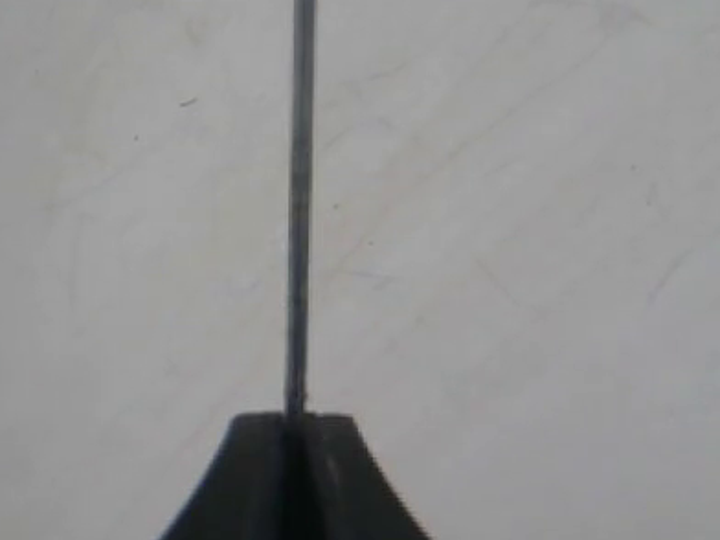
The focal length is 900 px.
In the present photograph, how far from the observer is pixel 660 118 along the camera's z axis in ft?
0.656

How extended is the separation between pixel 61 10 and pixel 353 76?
0.076m

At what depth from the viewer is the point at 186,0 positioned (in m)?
0.213

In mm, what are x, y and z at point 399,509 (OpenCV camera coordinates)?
(4, 24, 93)

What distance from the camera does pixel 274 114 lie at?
0.708ft

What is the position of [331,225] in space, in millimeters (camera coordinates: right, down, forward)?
(-7, -11, 219)

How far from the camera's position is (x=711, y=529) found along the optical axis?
21.9 centimetres

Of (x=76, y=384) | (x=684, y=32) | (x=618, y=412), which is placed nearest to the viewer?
(x=684, y=32)

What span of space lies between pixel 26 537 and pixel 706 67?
0.707ft

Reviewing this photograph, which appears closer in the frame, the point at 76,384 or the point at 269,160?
the point at 269,160

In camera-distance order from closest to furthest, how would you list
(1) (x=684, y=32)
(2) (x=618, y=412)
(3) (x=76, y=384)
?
(1) (x=684, y=32) < (2) (x=618, y=412) < (3) (x=76, y=384)

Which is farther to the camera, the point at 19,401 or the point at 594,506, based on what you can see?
the point at 19,401

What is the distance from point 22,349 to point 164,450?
0.048m

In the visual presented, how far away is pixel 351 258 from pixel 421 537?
0.136 m

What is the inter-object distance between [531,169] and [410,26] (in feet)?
0.139

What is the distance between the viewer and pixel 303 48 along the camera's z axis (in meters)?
0.211

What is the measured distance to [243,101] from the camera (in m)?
0.216

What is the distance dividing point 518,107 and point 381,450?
91 millimetres

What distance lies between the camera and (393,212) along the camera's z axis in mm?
216

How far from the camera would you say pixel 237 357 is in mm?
232

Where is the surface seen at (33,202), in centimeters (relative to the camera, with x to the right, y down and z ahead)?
(-8.6, -1.8, 23.3)

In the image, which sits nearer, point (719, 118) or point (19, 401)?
point (719, 118)

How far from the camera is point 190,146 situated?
22.2 centimetres
